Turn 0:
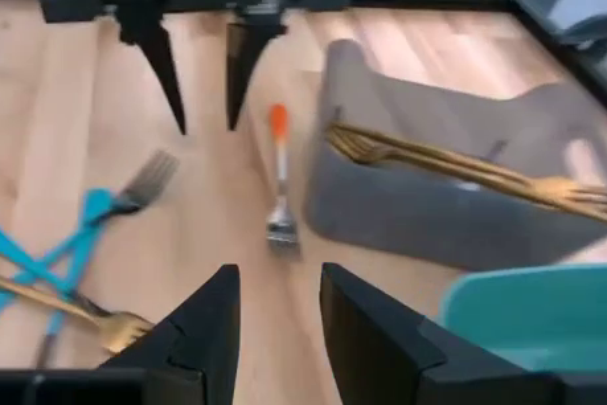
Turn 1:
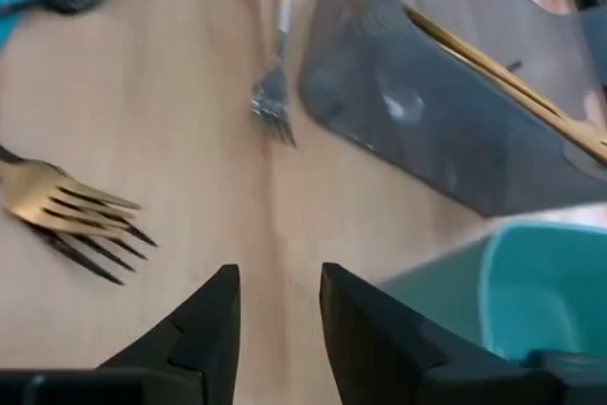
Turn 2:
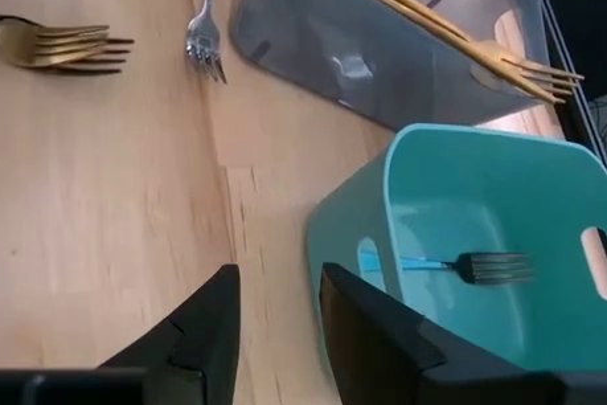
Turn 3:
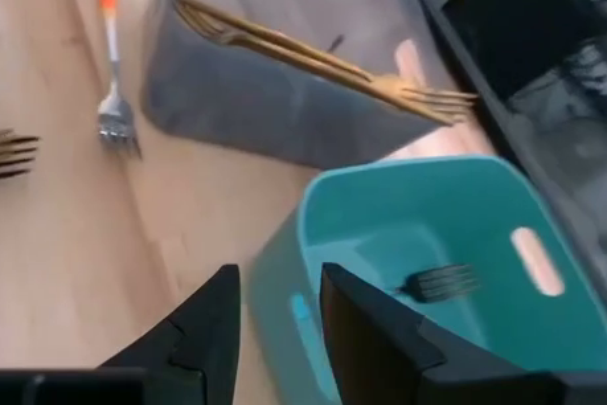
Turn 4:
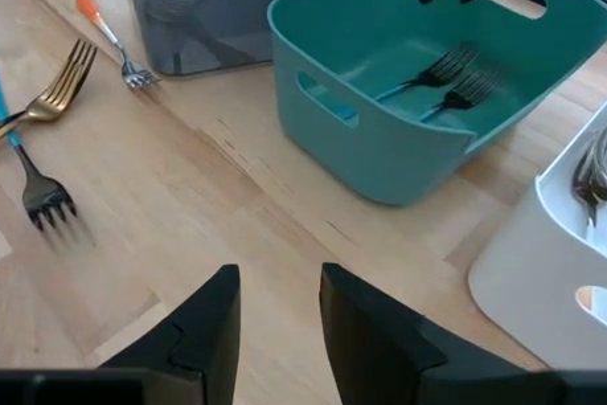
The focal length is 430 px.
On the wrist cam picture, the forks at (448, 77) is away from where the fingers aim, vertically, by 0.03 metres up.
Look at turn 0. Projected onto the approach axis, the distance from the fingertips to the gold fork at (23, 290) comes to 0.12 metres.
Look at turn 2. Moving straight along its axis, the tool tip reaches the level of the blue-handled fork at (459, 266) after 0.17 metres.
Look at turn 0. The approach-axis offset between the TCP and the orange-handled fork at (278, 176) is 0.23 metres.
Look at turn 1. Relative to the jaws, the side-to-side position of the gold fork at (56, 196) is 0.08 metres to the left.
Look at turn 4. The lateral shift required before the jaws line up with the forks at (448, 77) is 0.15 metres to the right.
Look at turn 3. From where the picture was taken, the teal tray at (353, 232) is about 0.30 metres away.
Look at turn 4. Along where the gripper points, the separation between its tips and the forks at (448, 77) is 0.26 metres.
